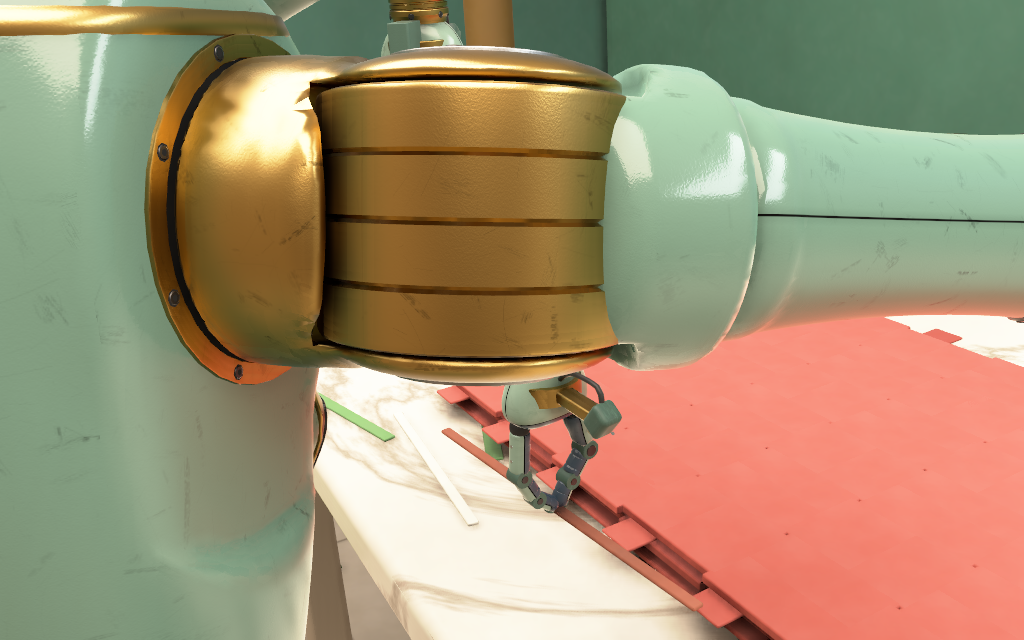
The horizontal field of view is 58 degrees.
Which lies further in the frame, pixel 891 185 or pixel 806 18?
pixel 806 18

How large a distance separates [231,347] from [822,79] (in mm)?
2219

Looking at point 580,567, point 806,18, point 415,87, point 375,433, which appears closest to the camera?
point 415,87

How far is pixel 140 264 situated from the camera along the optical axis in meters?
0.26

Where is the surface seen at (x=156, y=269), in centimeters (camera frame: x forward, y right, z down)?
(26.0, -10.1, -1.4)

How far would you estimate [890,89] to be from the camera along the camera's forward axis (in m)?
2.08

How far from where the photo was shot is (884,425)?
0.79m

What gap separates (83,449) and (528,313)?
0.427ft

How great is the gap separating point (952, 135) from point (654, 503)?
41.9cm

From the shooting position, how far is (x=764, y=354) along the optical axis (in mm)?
942

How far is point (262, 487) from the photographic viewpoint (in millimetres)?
322

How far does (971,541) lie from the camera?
2.097 feet

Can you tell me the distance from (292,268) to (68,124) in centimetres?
6.7

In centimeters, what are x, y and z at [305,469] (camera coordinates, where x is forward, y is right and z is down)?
(35.3, -8.0, 5.8)

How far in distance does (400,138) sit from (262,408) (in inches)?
4.93

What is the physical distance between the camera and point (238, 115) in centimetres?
26.2

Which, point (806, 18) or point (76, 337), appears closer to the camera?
point (76, 337)

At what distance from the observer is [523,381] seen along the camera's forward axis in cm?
27.2

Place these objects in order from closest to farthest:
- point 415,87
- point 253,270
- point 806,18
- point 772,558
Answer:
point 415,87, point 253,270, point 772,558, point 806,18

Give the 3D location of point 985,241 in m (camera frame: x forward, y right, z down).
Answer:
(0.326, 0.168, -0.028)

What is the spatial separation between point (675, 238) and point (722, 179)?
0.88 inches

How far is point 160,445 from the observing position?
27.1 centimetres

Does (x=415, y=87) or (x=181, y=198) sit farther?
(x=181, y=198)
